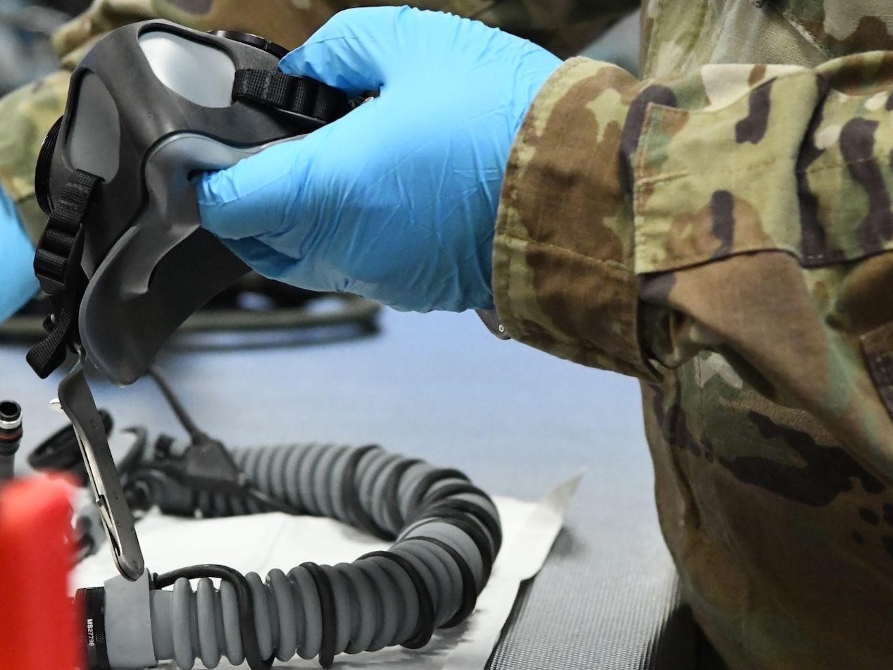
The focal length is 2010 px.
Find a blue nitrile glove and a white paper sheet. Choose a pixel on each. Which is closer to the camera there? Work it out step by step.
Blue nitrile glove: at (386, 162), depth ≈ 69.1 cm
White paper sheet: at (344, 547), depth ≈ 86.1 cm
Depths: 69.1 < 86.1
Closer: blue nitrile glove
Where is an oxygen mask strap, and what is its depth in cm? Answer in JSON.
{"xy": [62, 270], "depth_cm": 70.2}
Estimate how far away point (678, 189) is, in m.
0.652
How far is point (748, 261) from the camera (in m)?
0.638
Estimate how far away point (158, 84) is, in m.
0.687
